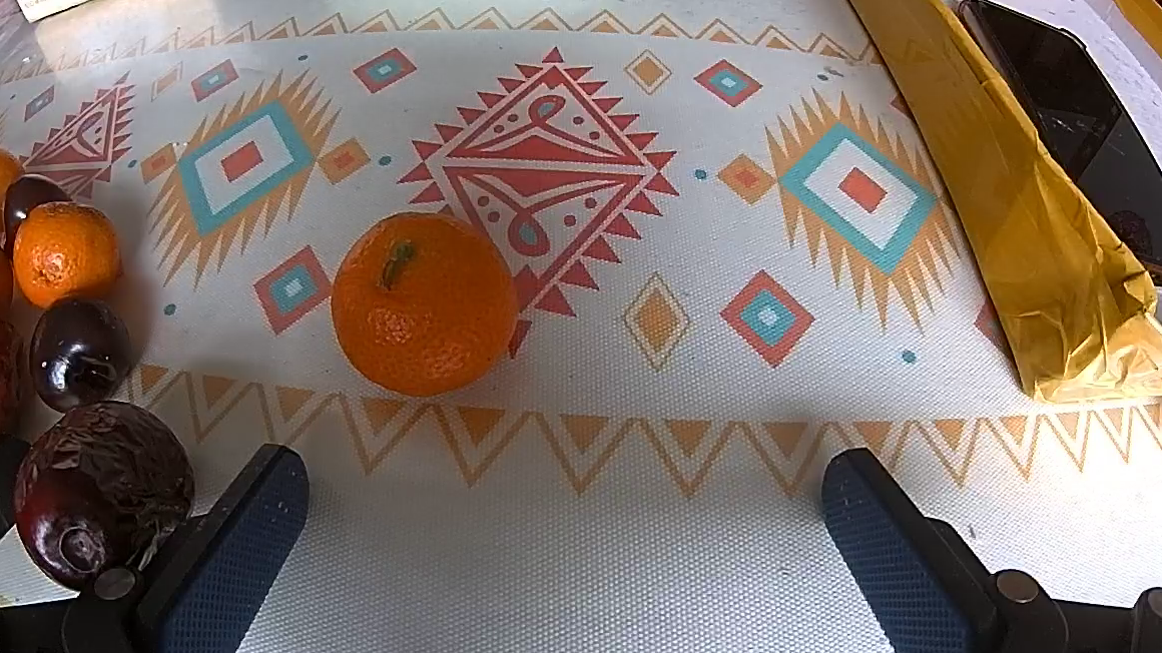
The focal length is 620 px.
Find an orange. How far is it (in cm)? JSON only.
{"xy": [422, 294], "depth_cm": 10.4}
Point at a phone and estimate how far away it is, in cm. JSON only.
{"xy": [1056, 60], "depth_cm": 19.3}
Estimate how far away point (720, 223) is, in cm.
15.2
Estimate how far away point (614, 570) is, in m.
0.103
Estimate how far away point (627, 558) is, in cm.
10.5
